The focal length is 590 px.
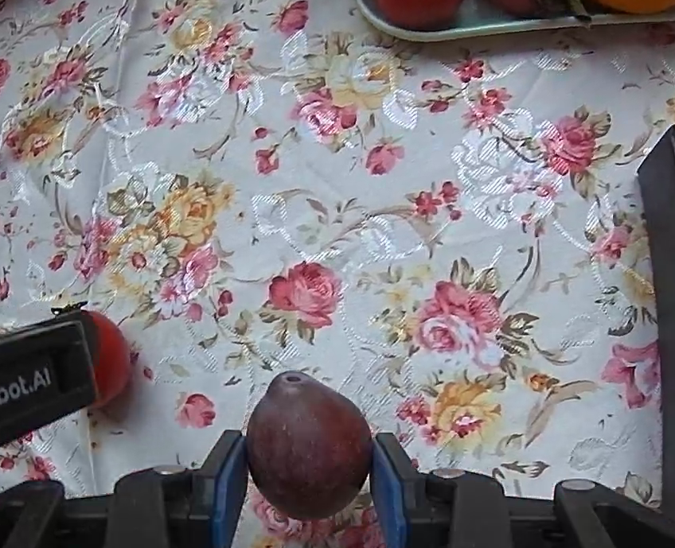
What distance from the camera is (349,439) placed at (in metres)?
0.12

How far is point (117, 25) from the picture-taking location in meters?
0.25

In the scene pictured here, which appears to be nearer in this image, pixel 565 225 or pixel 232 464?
pixel 232 464

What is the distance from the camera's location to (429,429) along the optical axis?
193mm

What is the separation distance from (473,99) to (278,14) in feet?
0.29

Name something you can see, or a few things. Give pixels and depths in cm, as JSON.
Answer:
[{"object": "dark plum", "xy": [307, 449], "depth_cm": 12.0}, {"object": "black box", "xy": [668, 290], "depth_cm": 17.1}]

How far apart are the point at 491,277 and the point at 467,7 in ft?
0.36

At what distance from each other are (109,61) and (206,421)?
0.548 ft

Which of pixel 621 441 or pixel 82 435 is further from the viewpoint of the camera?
pixel 82 435

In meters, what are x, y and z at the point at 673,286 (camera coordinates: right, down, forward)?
(0.106, 0.003, 0.166)

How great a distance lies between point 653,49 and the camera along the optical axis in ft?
0.67

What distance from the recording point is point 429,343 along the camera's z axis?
0.20m

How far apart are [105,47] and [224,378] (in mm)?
163

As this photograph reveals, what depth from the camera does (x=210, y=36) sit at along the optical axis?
0.24 m

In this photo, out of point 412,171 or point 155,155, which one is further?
point 155,155

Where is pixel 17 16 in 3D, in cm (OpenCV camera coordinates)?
(-17.3, -14.4, 26.9)

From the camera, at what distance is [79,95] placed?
24.7 cm

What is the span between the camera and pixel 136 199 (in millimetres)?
230
